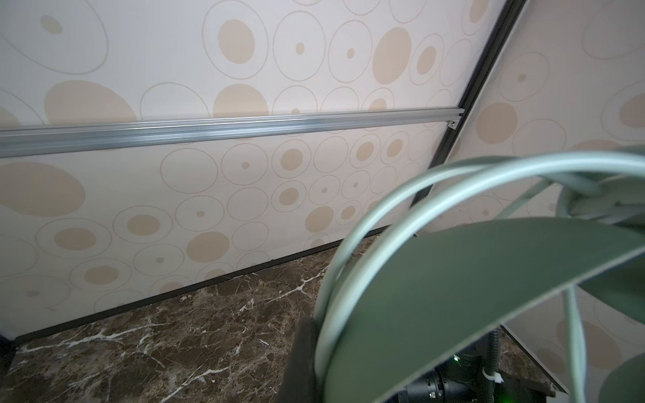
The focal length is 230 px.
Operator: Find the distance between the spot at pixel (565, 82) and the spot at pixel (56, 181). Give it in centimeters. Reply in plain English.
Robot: distance from the spot at pixel (565, 82) to the spot at pixel (56, 181) is roughly 102.4 cm
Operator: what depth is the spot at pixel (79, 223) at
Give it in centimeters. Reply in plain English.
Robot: In camera coordinates, the spot at pixel (79, 223) has a depth of 43.1 cm.
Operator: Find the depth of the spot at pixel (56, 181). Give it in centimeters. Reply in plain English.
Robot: The range from the camera to the spot at pixel (56, 181) is 37.8 cm.
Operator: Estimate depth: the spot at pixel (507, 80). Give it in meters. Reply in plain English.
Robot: Along the camera's viewing axis, the spot at pixel (507, 80) is 0.599 m out.
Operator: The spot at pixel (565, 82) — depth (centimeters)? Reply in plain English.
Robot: The spot at pixel (565, 82) has a depth from the camera of 50.6 cm.
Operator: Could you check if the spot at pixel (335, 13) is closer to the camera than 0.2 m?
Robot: No
